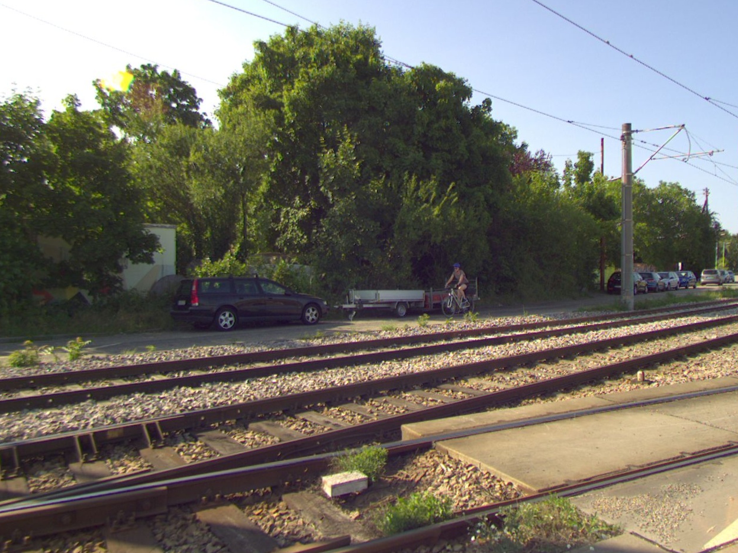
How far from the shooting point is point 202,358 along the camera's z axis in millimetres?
10491

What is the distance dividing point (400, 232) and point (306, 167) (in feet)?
16.3

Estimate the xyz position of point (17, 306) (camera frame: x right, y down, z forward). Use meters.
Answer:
(-9.36, 0.77, 15.68)

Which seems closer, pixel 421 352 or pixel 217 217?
pixel 421 352

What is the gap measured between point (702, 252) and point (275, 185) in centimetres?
6659

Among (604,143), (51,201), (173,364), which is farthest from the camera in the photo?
(604,143)

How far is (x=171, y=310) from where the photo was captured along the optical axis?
1642 centimetres

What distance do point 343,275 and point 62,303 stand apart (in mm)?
9653

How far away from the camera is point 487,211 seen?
29574 millimetres

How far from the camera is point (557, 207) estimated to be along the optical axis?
31.1m

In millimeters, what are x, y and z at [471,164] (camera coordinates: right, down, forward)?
(4557, -4747, 25793)

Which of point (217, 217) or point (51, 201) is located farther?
point (217, 217)

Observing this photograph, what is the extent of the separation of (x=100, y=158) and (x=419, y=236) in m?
11.8

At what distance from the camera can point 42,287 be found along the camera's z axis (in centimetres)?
1702

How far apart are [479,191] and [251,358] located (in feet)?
54.2

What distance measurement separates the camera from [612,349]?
11760 mm

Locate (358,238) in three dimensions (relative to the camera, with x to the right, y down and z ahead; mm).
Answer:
(-387, -1401, 22036)

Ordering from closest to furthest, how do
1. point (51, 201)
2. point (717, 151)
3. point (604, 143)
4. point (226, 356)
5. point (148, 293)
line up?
point (226, 356) < point (51, 201) < point (148, 293) < point (717, 151) < point (604, 143)

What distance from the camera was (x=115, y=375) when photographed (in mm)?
8949

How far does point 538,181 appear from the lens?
33589 millimetres

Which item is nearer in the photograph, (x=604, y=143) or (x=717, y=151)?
(x=717, y=151)

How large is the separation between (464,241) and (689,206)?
58083 millimetres

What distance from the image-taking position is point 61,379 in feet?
27.6
